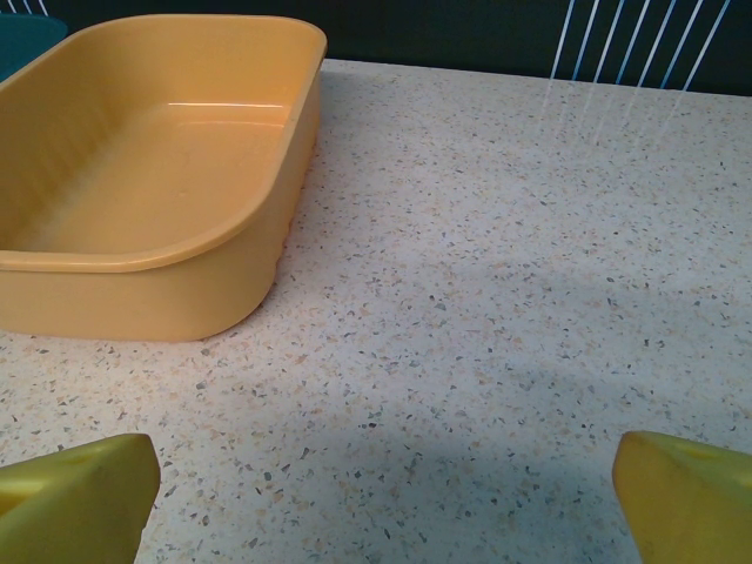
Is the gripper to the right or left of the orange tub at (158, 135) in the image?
right
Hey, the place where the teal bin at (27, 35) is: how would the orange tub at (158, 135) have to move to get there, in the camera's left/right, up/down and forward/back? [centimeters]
left: 9.0 centimetres; up: 6.9 centimetres; back: 0.2 centimetres
